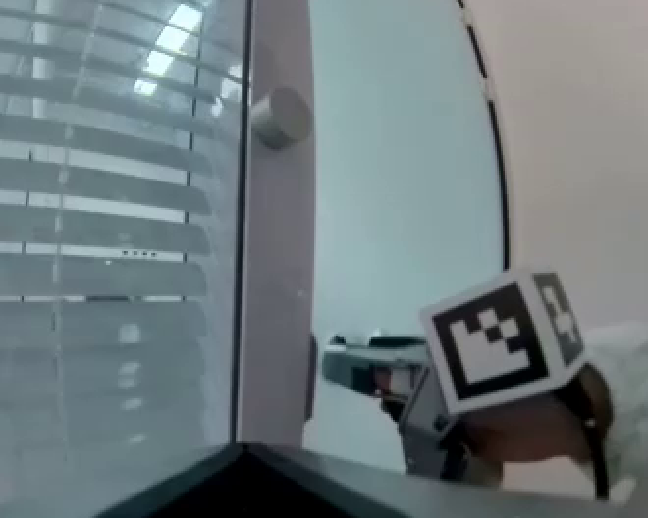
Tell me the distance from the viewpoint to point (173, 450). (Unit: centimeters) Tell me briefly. The camera is separated from point (173, 450) by 10.8 cm.
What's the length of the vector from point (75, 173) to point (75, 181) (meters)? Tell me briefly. The distance separating point (75, 173) and point (75, 181) is roughly 0.003 m.
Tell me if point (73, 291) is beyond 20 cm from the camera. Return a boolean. False
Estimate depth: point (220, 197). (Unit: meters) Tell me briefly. The estimated depth of point (220, 197) from the camera is 0.135 m.
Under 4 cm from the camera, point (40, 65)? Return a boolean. False
